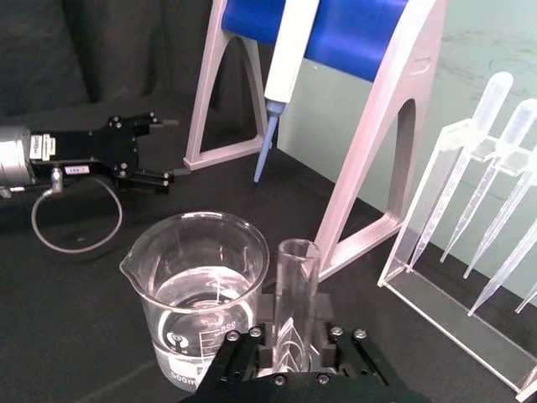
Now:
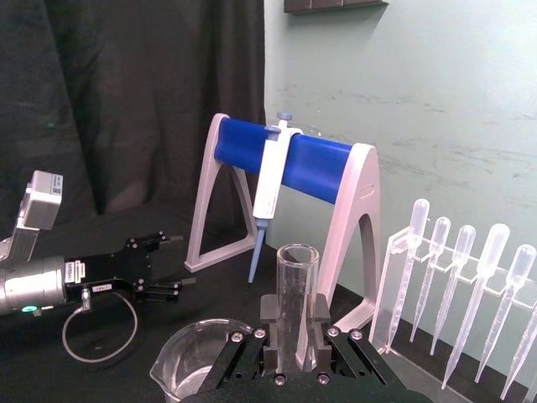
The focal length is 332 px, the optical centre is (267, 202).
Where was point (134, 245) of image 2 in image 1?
[118, 125]
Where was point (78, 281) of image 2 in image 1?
[46, 158]
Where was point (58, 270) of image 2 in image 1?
[18, 142]
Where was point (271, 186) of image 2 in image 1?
[290, 59]
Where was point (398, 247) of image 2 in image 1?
[452, 141]
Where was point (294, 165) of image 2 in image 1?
[324, 31]
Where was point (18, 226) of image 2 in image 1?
out of view
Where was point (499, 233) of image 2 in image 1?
out of view
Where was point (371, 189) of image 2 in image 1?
[425, 64]
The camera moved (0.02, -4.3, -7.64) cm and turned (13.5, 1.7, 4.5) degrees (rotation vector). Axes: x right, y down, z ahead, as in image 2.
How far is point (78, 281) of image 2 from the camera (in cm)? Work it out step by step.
In image 1: (46, 158)
Lens distortion: small
Corrected for the turn = (46, 158) rotated by (-13.5, -1.7, -4.5) degrees = (31, 255)
Shift in x = 31 - 78 = -47 px
Pixels from centre = 31 - 267 = -236 px
Depth = (focal length * move right - pixels from centre * move ahead) / shift = (332 * 0.02 - (-236) * (-7.64)) / (-47) = (6.64 - 1803.04) / (-47) = -1796.4 / (-47) = 38.2 cm
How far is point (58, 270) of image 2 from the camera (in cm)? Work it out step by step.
In image 1: (18, 142)
Lens distortion: small
Corrected for the turn = (18, 142) rotated by (-13.5, -1.7, -4.5) degrees = (3, 241)
Shift in x = 3 - 58 = -55 px
Pixels from centre = 3 - 267 = -264 px
Depth = (focal length * move right - pixels from centre * move ahead) / shift = (332 * 0.02 - (-264) * (-7.64)) / (-55) = (6.64 - 2016.96) / (-55) = -2010.32 / (-55) = 36.6 cm
